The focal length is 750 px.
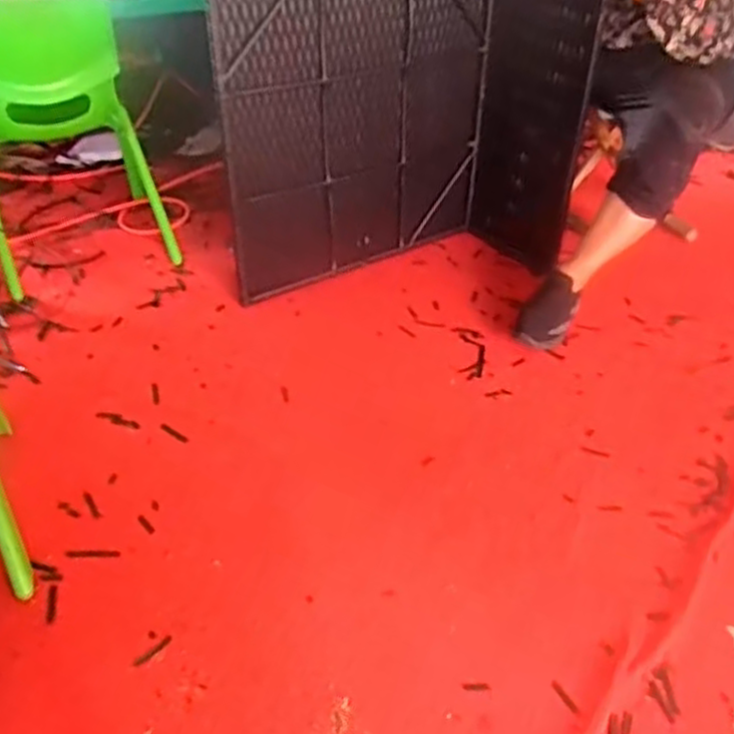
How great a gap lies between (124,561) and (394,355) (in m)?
0.62

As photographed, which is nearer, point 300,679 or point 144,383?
point 300,679

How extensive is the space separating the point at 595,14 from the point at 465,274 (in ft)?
1.87

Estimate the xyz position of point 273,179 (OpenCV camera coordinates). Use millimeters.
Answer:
(-179, -357, 1460)

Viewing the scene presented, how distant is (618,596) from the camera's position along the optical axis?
3.208 feet

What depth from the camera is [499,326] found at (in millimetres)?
1510

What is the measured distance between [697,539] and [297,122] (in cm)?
100.6

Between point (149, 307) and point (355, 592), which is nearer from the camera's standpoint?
point (355, 592)

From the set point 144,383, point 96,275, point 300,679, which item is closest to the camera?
point 300,679

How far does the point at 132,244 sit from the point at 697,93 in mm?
1214

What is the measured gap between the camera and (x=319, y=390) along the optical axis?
1.33 metres

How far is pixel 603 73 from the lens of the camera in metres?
1.54

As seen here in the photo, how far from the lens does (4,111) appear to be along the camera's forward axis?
1467 millimetres

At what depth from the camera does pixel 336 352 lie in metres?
1.42

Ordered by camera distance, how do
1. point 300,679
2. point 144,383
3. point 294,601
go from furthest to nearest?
point 144,383
point 294,601
point 300,679

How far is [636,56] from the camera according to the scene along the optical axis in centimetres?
146.9

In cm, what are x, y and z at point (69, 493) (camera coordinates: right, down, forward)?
(-45.0, 19.3, 113.2)

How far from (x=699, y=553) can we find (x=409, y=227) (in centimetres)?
96.9

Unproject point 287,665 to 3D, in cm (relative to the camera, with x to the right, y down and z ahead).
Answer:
(-9.9, 37.0, 90.8)

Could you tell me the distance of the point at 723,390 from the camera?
1.32 meters

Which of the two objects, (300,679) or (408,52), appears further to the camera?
(408,52)

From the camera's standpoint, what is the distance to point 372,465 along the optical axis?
1172mm

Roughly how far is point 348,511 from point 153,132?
4.936 ft
